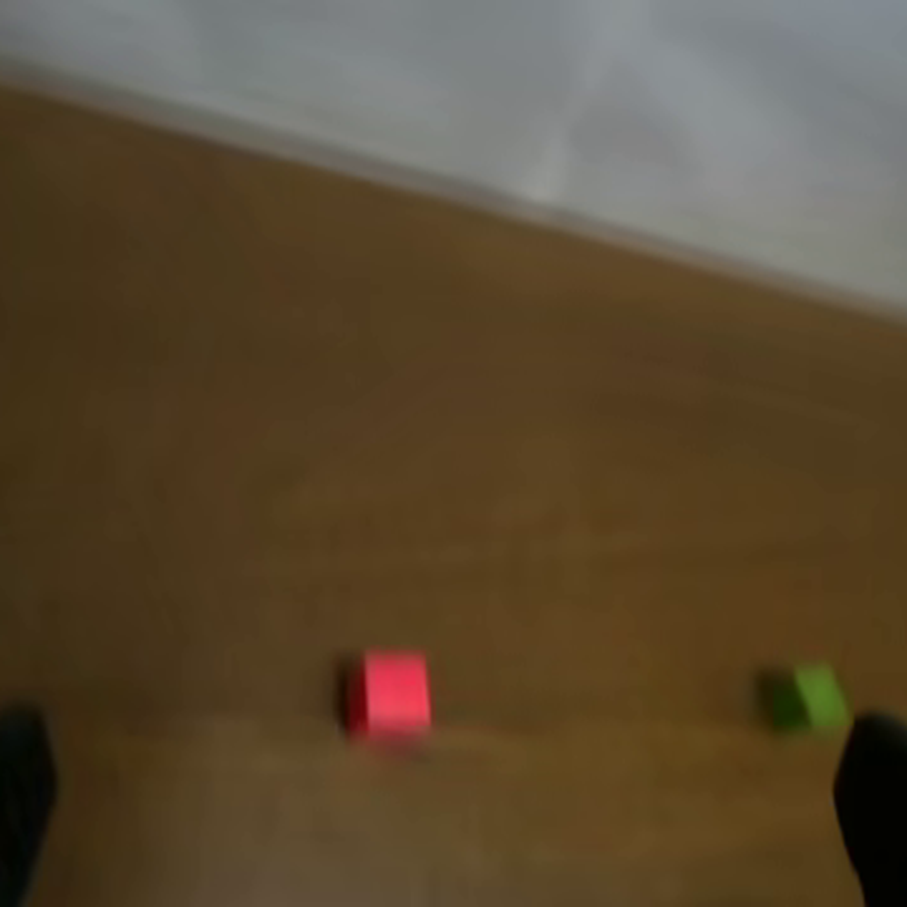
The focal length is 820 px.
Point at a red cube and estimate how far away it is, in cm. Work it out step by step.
Position in the image: (386, 701)
Endpoints: (389, 651), (389, 741)
Size in pixels = 741 - 651 = 90 px
True size ≈ 3.8 cm
Depth = focal length × true size / size in pixels = 820 × 3.8 / 90 = 34.6 cm
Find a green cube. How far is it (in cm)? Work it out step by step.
Position in the image: (799, 691)
Endpoints: (802, 666), (806, 729)
Size in pixels = √((806 - 802)² + (729 - 666)²) = 63 px
True size ≈ 3.1 cm
Depth = focal length × true size / size in pixels = 820 × 3.1 / 63 = 40.3 cm
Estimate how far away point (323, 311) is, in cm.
47.4
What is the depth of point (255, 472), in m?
0.39
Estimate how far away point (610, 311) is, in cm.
58.3
